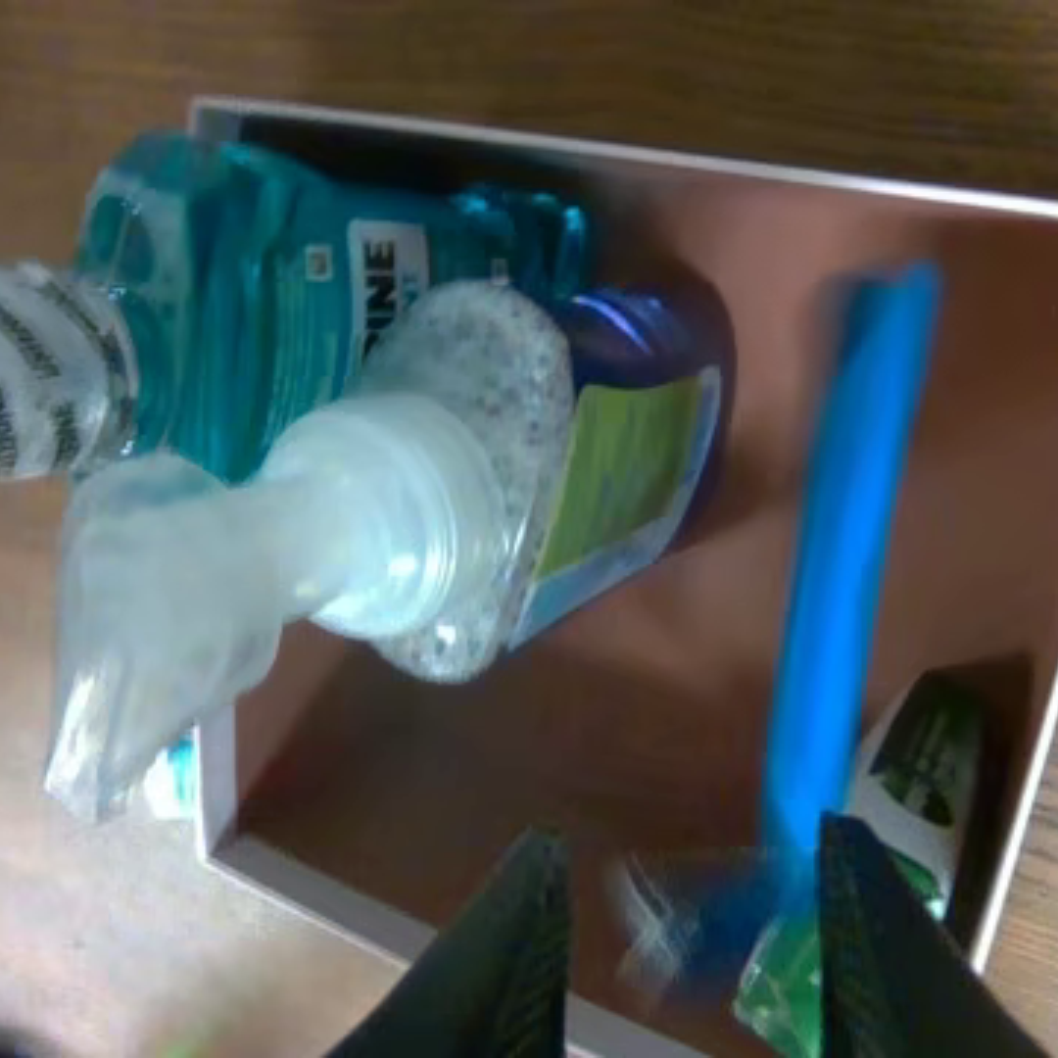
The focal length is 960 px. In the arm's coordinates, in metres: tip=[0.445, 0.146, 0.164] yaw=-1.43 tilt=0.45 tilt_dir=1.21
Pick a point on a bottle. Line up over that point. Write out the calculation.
Bottle: pixel (459, 501)
Spot straight below the gripper: (923, 528)
Error right in the image: about -0.061 m
Error up in the image: about 0.024 m
Image right, in the arm's axes = (cos(yaw), sin(yaw)) = (cos(-1.43), sin(-1.43)) = (0.140, -0.990)
Image up, in the arm's axes = (-sin(yaw), cos(yaw)) = (0.990, 0.140)
Move = error right * image right + error up * image up = -0.061 * (0.140, -0.990) + 0.024 * (0.990, 0.140) = (0.015, 0.064) m
Target = tip + move = (0.445, 0.146) + (0.015, 0.064) = (0.460, 0.210) m
Distance to move = sqrt(0.015^2 + 0.064^2) = 0.066 m
Lined up before moving (within 0.02 m)? 0.066 >= 0.02, so no
